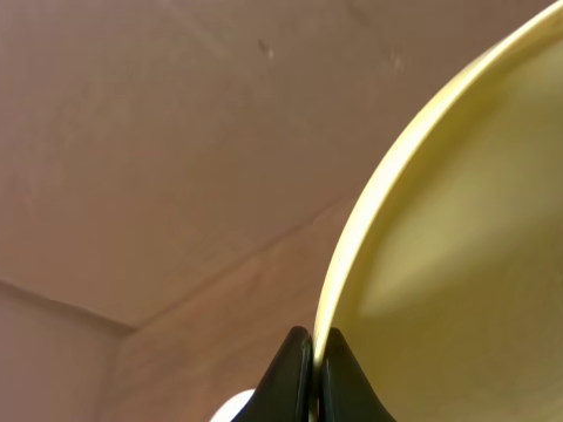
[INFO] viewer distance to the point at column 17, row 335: 80.5 centimetres
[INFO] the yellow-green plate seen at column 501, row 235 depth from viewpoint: 11.2 centimetres
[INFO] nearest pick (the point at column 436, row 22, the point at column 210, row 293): The point at column 436, row 22
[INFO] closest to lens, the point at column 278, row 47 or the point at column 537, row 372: The point at column 537, row 372
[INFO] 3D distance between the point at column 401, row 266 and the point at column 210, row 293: 66.8 centimetres
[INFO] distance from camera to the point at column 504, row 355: 12.4 centimetres
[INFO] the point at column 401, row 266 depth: 10.7 centimetres
